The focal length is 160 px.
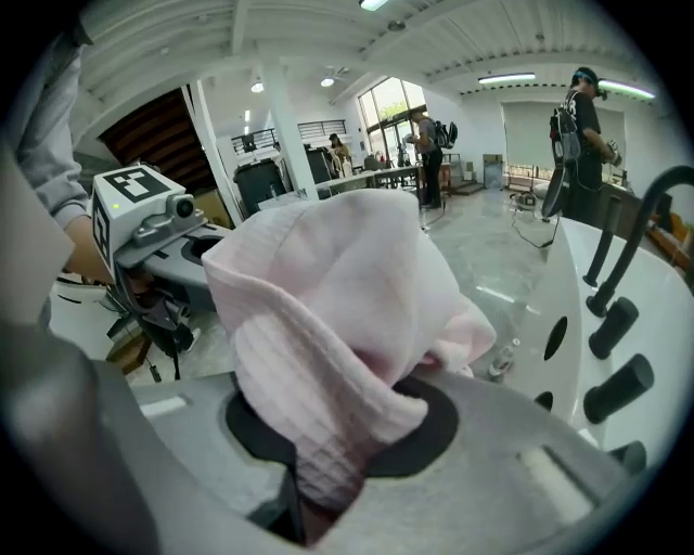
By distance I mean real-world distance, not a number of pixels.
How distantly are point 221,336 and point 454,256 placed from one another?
214.6cm

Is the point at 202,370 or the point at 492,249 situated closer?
the point at 202,370

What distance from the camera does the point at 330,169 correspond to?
2299mm

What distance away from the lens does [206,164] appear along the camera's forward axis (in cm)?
213.9

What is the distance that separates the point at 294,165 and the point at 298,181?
196mm

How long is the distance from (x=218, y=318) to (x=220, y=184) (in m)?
1.488

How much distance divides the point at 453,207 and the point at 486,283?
217.4cm

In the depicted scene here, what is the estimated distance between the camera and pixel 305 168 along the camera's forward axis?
1715 mm

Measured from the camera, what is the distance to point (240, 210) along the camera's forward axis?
1.841 m

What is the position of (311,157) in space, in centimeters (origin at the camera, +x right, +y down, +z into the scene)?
(-43.8, -162.1, 199.6)

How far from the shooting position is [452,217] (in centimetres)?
208.9

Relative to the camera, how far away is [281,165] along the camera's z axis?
6.908 feet

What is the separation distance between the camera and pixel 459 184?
3.509 metres

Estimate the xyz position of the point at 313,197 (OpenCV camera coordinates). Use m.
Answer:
(-0.359, -0.934, 1.902)

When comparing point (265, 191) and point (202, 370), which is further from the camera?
point (265, 191)

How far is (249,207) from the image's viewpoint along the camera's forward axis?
1.825 m

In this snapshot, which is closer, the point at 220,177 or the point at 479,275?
the point at 479,275
